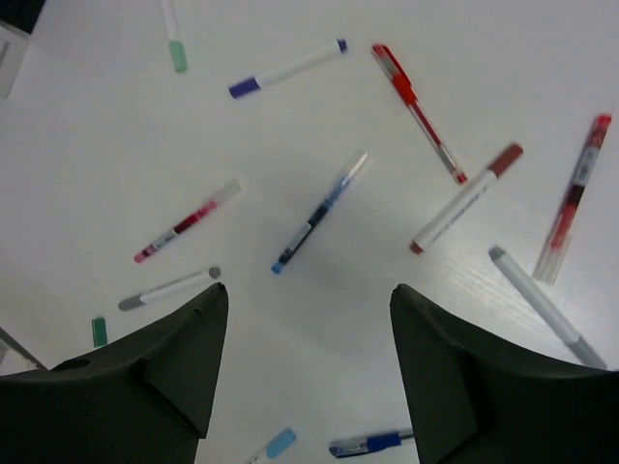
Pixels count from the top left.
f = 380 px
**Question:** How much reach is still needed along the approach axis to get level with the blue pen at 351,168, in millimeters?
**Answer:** 197

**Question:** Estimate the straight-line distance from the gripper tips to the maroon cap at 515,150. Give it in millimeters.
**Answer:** 251

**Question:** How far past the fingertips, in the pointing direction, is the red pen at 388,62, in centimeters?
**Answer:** 26.1

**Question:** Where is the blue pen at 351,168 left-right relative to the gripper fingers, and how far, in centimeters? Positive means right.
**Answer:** 3.7

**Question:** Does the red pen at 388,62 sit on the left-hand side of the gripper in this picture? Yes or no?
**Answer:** no

